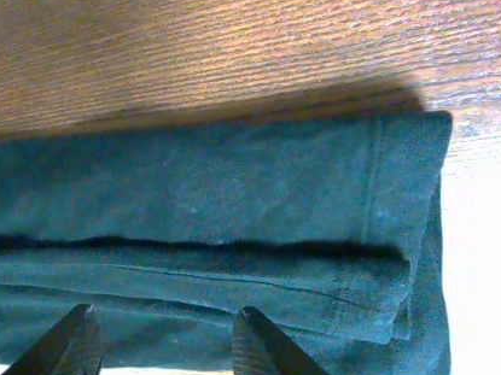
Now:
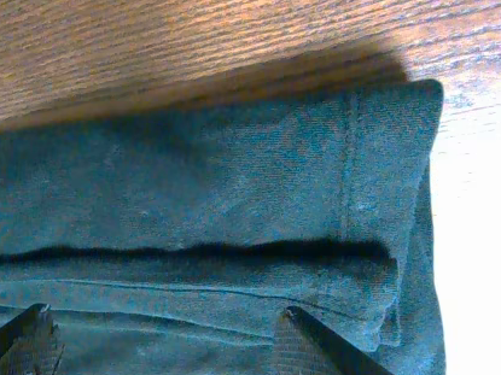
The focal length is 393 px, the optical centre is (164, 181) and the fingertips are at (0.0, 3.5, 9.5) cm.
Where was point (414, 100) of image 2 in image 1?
[429, 127]
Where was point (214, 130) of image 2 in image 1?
[261, 141]
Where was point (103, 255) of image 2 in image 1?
[151, 245]
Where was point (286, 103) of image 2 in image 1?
[322, 122]
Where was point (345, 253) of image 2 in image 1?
[365, 253]
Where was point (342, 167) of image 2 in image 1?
[366, 178]
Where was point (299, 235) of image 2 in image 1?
[326, 236]
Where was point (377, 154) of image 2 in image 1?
[396, 169]
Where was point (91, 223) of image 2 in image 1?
[143, 217]
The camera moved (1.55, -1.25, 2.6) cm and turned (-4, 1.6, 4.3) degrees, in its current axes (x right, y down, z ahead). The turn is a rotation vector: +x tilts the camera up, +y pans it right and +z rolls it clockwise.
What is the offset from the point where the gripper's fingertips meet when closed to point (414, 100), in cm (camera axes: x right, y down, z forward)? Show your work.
Same point in image 1: (429, 127)
Lens distortion: small
Corrected for the turn = (429, 127) rotated by (4, -1.6, -4.3) degrees = (411, 81)
Shift in y = 81 - 100 = -19 px
Pixels from centre = 81 - 181 = -100 px
Depth = (focal length * move down - pixels from centre * move ahead) / shift = (393 * (-1.25) - (-100) * 2.6) / (-19) = (-491.25 - (-260)) / (-19) = -231.25 / (-19) = 12.2 cm
Right of the camera ≈ 7.9 cm
Down from the camera ≈ -2.6 cm
Offset = (right, down, depth) - fingertips = (7.9, -2.6, 12.2) - (0.0, 3.5, 9.5) = (7.9, -6.1, 2.7) cm
Between the fingers? no
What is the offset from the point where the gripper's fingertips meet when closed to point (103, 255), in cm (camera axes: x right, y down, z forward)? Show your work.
Same point in image 1: (151, 245)
Lens distortion: small
Corrected for the turn = (151, 245) rotated by (4, -1.6, -4.3) degrees = (144, 218)
Shift in x = 144 - 103 = 41 px
Pixels from centre = 144 - 164 = -20 px
Depth = (focal length * move right - pixels from centre * move ahead) / shift = (393 * 1.55 - (-20) * 2.6) / 41 = (609.15 - (-52)) / 41 = 661.15 / 41 = 16.1 cm
Right of the camera = (x - centre x) * depth / focal length = (103 - 164) * 16.1 / 393 = -2.5 cm
Down from the camera = (y - centre y) * depth / focal length = (255 - 181) * 16.1 / 393 = 3.0 cm
Offset = (right, down, depth) - fingertips = (-2.5, 3.0, 16.1) - (0.0, 3.5, 9.5) = (-2.5, -0.5, 6.6) cm
Between the fingers? no
